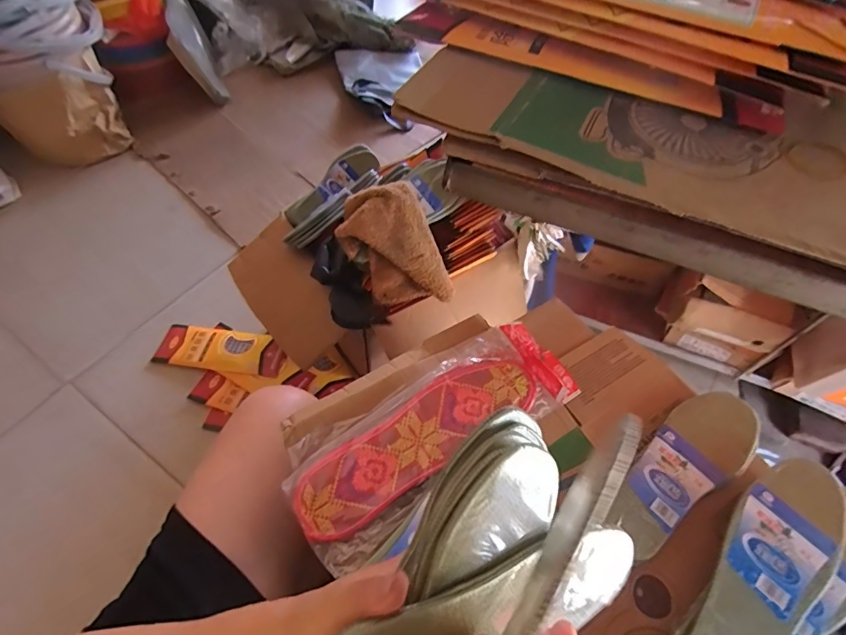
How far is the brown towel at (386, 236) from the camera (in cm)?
70.8
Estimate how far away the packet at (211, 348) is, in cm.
102.6
